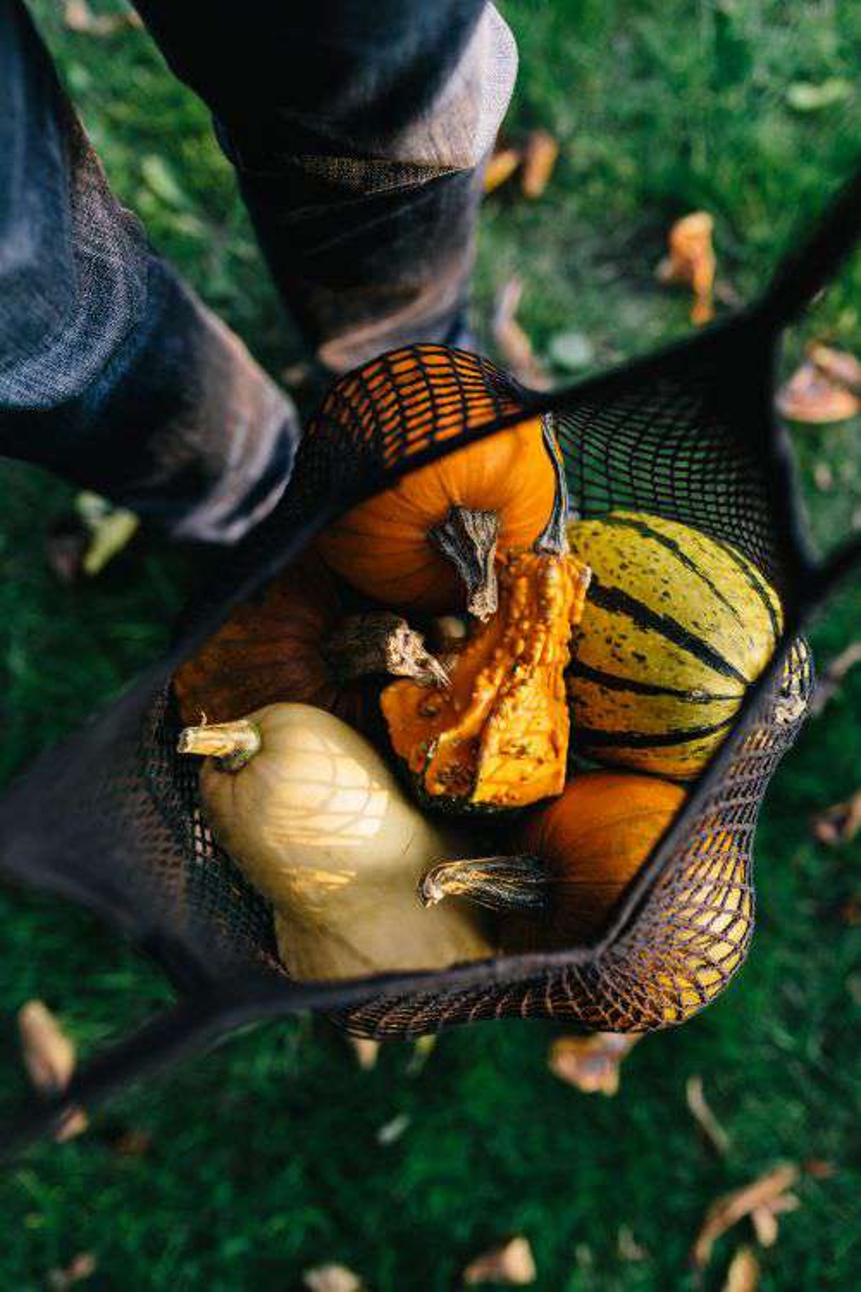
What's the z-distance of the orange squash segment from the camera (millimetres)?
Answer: approx. 640 mm
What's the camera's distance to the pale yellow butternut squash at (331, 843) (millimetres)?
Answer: approx. 627 mm
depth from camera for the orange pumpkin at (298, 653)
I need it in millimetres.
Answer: approx. 707 mm
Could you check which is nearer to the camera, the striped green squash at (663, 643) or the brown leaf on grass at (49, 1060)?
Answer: the striped green squash
